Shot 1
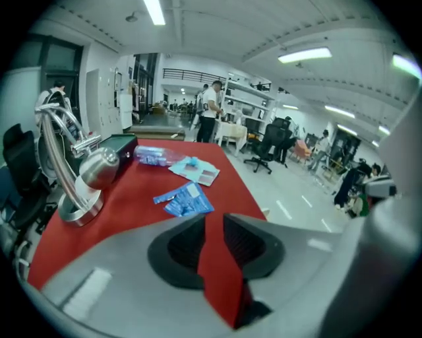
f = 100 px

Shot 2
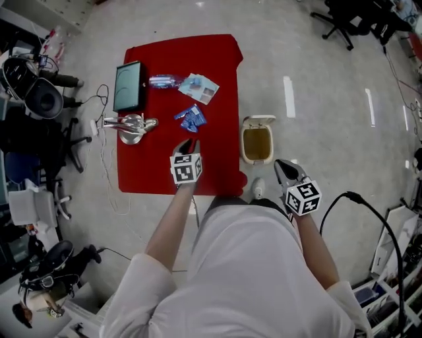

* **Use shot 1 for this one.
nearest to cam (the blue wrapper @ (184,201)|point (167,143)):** the blue wrapper @ (184,201)
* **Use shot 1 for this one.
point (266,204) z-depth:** 133.4 cm
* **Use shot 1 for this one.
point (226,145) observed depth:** 317.6 cm
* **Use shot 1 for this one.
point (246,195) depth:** 29.6 cm
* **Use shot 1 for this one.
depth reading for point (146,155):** 32.3 cm
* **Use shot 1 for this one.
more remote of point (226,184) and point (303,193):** point (303,193)
